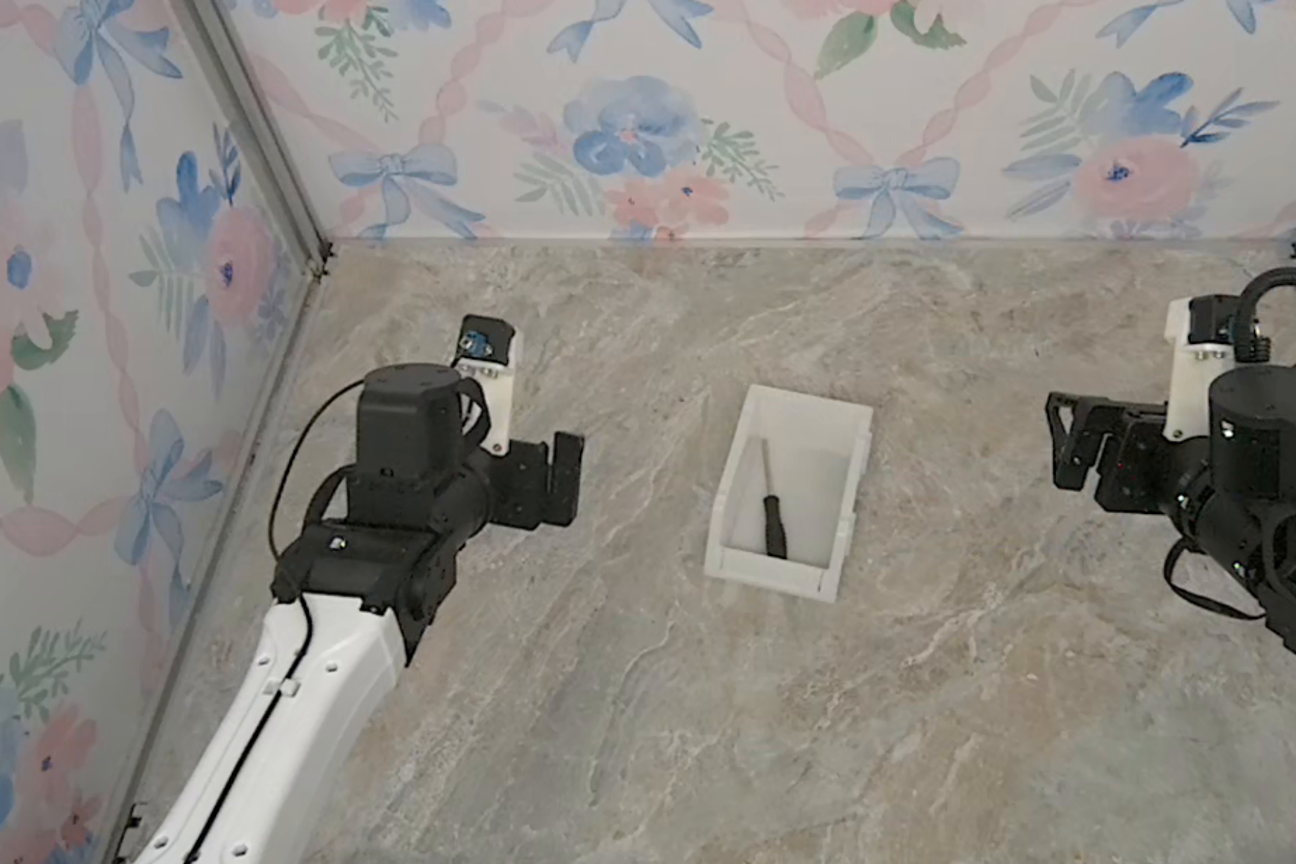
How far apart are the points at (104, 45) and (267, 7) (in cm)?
17.6
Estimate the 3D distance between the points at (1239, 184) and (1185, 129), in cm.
10.8
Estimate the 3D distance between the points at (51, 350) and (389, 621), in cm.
45.4
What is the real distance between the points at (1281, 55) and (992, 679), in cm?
68.3
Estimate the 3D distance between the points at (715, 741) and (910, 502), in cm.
29.5
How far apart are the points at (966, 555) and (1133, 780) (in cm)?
23.2
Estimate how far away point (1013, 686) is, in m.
0.903
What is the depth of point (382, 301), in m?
1.181
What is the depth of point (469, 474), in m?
0.690
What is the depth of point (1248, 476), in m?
0.550
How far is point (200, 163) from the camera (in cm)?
103.6
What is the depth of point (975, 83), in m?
1.097
